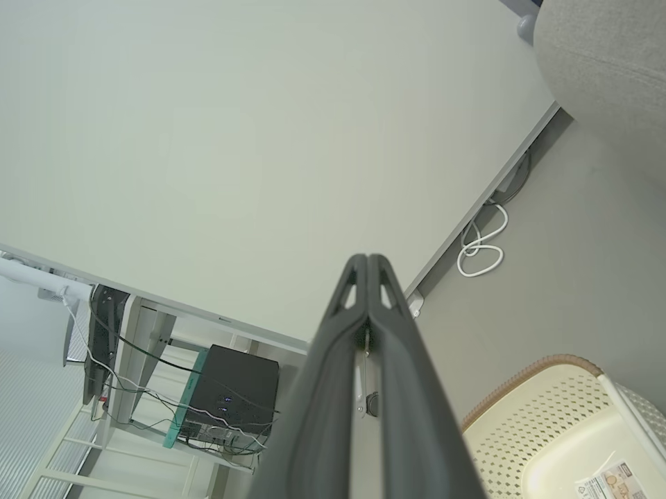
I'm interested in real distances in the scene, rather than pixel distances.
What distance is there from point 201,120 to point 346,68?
298mm

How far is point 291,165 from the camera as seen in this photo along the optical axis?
28.93 inches

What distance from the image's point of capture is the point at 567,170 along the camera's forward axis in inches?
25.20

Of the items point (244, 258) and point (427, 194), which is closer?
point (427, 194)

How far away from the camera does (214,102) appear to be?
0.664 metres

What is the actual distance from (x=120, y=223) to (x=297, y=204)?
16.17 inches

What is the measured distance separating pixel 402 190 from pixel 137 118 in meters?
0.552

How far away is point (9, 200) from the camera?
2.588 ft

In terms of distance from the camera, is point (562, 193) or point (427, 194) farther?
point (427, 194)

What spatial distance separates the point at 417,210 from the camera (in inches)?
31.15

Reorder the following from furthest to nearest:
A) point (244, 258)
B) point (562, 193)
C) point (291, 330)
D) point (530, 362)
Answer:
point (291, 330), point (244, 258), point (562, 193), point (530, 362)

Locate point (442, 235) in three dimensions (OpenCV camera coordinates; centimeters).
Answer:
(27.4, -3.5, 83.1)

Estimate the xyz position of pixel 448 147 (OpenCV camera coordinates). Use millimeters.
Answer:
(246, -219, 702)

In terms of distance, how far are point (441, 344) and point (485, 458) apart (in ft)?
1.168

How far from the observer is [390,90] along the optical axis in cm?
64.1

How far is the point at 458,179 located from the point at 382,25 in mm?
347

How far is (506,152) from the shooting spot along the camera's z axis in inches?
27.75

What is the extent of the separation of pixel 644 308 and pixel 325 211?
61.5 cm

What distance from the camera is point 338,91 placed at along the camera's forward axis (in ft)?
2.120

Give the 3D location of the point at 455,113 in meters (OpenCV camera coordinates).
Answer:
(0.247, -0.278, 0.661)

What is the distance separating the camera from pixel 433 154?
712 millimetres

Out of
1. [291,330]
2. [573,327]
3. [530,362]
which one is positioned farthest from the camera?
[291,330]

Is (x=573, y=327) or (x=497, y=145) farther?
(x=497, y=145)
